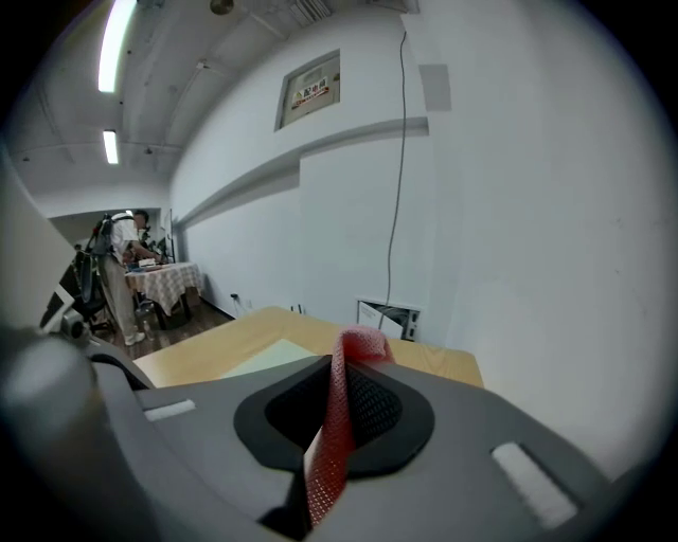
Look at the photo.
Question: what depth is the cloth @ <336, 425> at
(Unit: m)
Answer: I'd say 0.080 metres.

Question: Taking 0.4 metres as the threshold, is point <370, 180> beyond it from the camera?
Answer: Yep.

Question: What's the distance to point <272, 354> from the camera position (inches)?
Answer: That's 8.6 inches.

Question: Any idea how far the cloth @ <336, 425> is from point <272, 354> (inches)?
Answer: approx 6.7 inches

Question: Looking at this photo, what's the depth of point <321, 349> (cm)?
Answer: Point <321, 349> sits about 31.9 centimetres away.

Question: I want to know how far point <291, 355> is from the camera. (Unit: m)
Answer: That's 0.219 metres.

